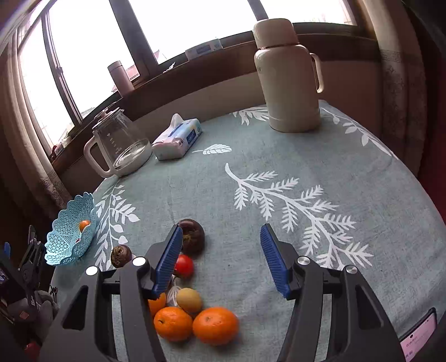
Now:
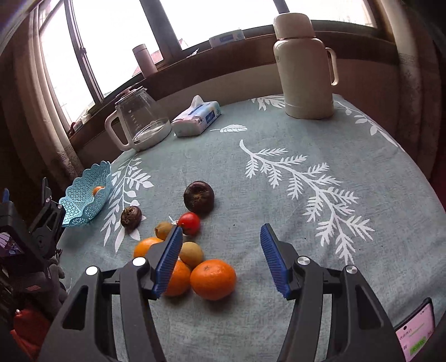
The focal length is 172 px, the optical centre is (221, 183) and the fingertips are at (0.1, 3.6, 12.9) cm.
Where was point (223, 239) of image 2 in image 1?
[219, 281]
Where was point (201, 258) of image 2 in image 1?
[200, 304]
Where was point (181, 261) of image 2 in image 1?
[181, 309]
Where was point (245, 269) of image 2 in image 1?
[245, 311]
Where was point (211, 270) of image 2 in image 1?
[213, 321]
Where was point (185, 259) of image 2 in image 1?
[184, 307]
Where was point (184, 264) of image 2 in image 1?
[184, 312]
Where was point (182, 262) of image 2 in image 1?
[182, 310]
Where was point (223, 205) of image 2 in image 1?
[215, 243]
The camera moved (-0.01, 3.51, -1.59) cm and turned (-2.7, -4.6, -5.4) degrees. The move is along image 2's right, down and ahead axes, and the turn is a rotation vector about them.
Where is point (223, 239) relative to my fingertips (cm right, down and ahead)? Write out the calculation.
In image 1: (219, 281)
Lens distortion: too large to triangulate
Depth by eye ≈ 18.2 cm
Right of the camera ≈ 0.2 cm
Down from the camera ≈ 6.1 cm
Offset = (right, down, depth) - fingertips = (0.2, 6.1, 18.2) - (0.1, 3.6, 12.9) = (0.1, 2.5, 5.3) cm
Between the fingers? no
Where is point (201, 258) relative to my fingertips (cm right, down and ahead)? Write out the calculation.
In image 1: (200, 304)
Lens distortion: too large to triangulate
Depth by eye ≈ 16.2 cm
Right of the camera ≈ -2.1 cm
Down from the camera ≈ 7.5 cm
Offset = (right, down, depth) - fingertips = (-2.1, 7.5, 16.2) - (0.1, 3.6, 12.9) = (-2.2, 3.9, 3.3) cm
Between the fingers? no
